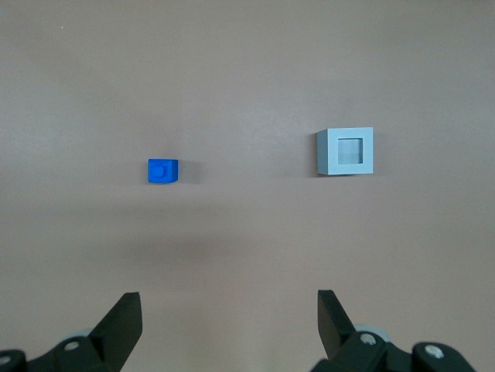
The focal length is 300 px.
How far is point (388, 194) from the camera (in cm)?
67.4
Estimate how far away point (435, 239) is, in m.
0.688
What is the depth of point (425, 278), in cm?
69.4
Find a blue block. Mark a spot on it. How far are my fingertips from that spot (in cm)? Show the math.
Where the fingertips would meet: pixel (232, 289), depth ~ 15.5 cm
Blue block: pixel (162, 170), depth ~ 57.7 cm
Ahead = object depth - fingertip depth = 57.7 - 15.5 = 42.2 cm
Right of the fingertips ~ -16.1 cm
Down from the fingertips ~ -8.5 cm
Total distance = sqrt(ahead**2 + right**2 + down**2) = sqrt(42.2**2 + (-16.1)**2 + (-8.5)**2) = 46.0 cm
